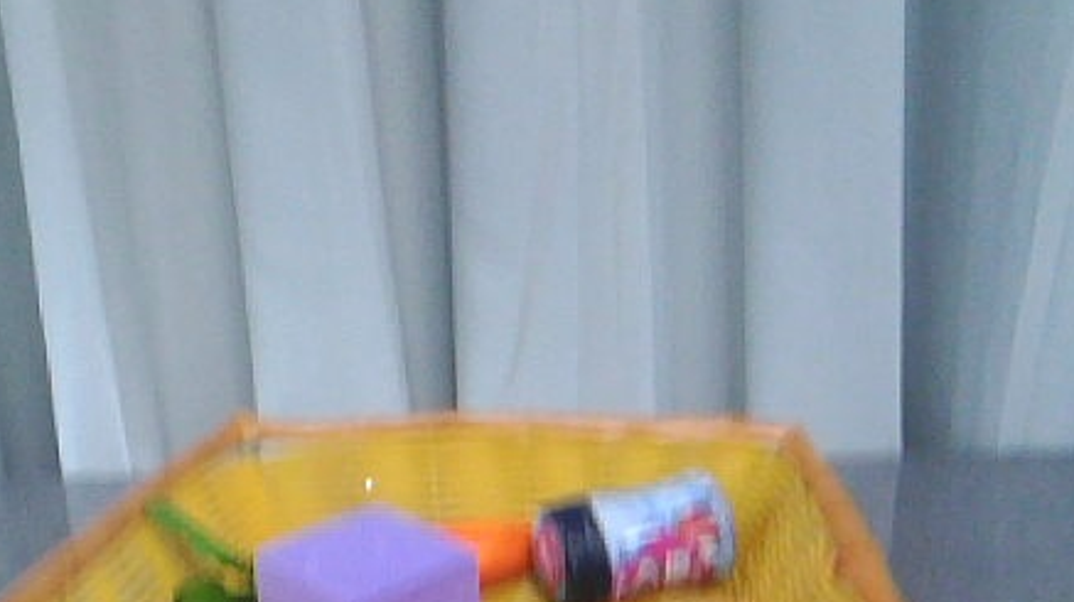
Is the small bottle more than 3 inches wide from edge to edge? Answer in JSON.
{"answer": false}

Does the small bottle appear to the left or to the right of the purple cube at (369, 598) in the frame? Answer in JSON.
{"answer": "right"}

Express, in the camera's frame, the shift needed to bring the purple cube at (369, 598) to the location of the carrot at (500, 539): left/right, up/down, forward/back. [inches] Use signs: + is right and up and forward. Answer in JSON.
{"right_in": 2.0, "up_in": 0.5, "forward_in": 5.2}

